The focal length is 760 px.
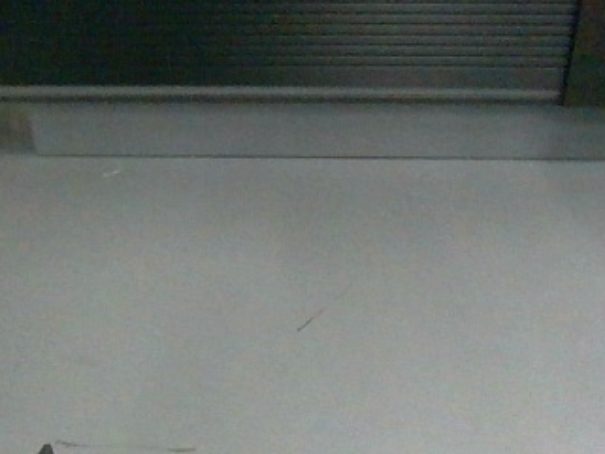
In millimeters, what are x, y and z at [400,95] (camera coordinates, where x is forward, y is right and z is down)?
(1722, 217, -290)

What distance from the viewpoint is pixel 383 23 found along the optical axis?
1660mm

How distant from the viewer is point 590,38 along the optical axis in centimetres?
164.4

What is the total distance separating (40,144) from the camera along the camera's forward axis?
1.86 metres

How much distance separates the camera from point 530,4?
1.64 metres

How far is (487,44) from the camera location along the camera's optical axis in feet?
5.48

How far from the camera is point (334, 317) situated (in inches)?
47.78

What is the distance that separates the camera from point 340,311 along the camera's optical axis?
1226mm

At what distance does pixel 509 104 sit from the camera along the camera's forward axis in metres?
1.76

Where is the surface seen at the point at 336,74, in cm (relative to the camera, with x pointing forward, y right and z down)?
(170.9, 7.4, -33.3)

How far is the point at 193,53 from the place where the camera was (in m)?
1.70
